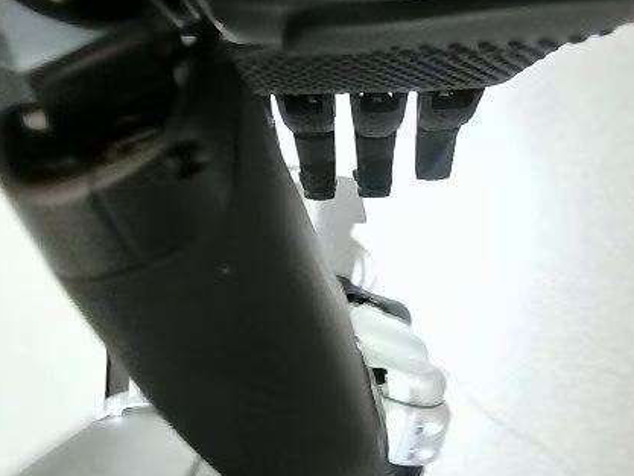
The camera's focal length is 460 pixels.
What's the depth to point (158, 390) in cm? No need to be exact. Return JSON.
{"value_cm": 7}
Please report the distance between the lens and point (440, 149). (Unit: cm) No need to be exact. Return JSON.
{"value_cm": 17}
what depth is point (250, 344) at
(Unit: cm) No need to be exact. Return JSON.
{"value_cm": 7}
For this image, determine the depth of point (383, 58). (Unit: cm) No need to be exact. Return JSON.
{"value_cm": 7}
